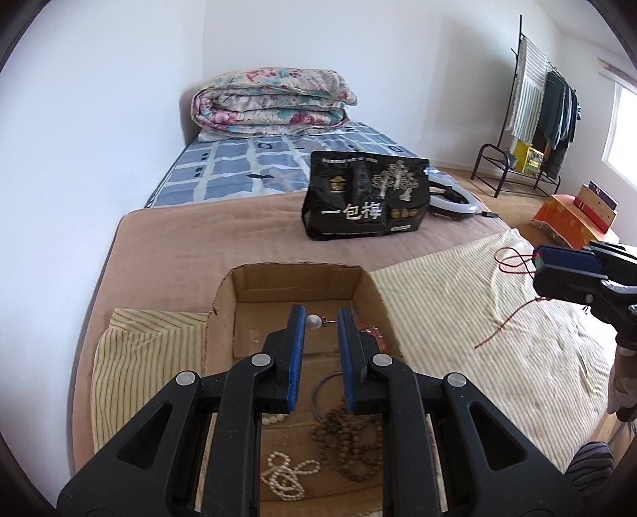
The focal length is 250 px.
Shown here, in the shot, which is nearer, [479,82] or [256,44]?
[256,44]

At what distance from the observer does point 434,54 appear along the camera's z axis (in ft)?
4.039

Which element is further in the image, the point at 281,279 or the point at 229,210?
the point at 229,210

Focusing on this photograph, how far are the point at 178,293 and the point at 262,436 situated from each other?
0.730 feet

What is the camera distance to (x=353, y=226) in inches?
16.60

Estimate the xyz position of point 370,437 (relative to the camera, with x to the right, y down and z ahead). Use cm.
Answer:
(4.9, 18.2, 18.5)

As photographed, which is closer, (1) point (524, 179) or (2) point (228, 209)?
(2) point (228, 209)

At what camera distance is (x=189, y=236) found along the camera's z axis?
39.8 cm

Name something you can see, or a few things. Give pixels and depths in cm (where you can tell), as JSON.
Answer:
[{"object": "dark wooden bead necklace", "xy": [350, 442]}, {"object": "white pearl strand", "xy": [289, 475]}, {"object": "open cardboard box", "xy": [295, 278], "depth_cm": 29.1}, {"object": "white ring light", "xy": [452, 197]}, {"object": "dark bangle", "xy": [325, 388]}, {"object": "pearl earring", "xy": [313, 321]}]

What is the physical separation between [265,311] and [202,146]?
2.894ft

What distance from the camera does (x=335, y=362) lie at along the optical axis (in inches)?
9.89

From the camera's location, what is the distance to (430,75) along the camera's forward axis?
134.9 cm

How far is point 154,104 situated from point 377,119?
1.450 metres

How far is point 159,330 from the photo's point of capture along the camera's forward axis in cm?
24.8

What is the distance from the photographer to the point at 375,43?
1.149m

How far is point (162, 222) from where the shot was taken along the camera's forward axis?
0.412 meters

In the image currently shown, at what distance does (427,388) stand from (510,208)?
2109 mm

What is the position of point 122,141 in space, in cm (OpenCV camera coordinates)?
(-43.6, -24.2, 37.2)
